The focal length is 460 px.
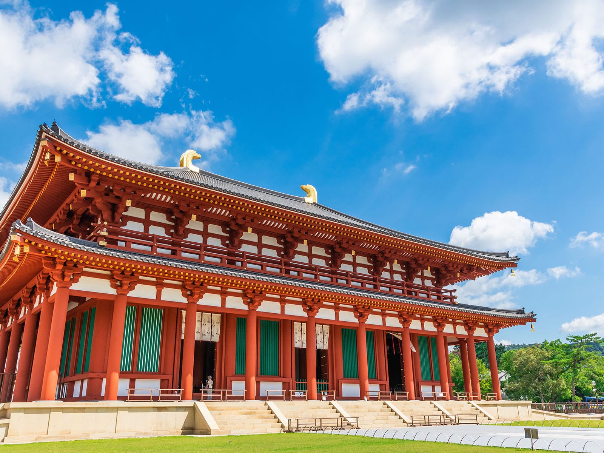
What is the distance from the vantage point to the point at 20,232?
13431 mm

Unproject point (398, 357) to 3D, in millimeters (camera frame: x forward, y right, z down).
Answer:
(26094, 5435, 7346)

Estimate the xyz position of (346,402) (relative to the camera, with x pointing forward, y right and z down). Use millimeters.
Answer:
(19271, 1841, 7328)

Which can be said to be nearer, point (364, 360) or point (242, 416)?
point (242, 416)

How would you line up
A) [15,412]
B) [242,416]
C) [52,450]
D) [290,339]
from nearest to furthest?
[52,450], [15,412], [242,416], [290,339]

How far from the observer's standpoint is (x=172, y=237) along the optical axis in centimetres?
1885

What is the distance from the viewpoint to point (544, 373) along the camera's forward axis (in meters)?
50.2

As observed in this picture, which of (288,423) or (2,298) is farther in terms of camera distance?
(2,298)

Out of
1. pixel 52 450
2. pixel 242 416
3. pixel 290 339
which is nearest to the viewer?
pixel 52 450

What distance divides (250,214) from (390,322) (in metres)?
9.38

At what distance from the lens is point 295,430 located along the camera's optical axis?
15841mm

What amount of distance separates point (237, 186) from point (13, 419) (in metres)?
17.4

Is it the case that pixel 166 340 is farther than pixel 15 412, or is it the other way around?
pixel 166 340

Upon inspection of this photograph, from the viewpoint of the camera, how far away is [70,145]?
592 inches

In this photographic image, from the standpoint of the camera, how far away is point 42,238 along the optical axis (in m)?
13.8

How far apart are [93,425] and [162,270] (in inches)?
205

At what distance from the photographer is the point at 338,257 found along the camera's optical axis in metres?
23.6

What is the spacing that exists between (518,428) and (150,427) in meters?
13.5

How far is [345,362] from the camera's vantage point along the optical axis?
22869 millimetres

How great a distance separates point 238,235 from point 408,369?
426 inches

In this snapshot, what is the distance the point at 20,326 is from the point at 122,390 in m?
8.97

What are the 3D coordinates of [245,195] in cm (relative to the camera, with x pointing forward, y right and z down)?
(1871, -230, -126)

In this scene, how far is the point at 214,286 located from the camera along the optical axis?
18430 mm
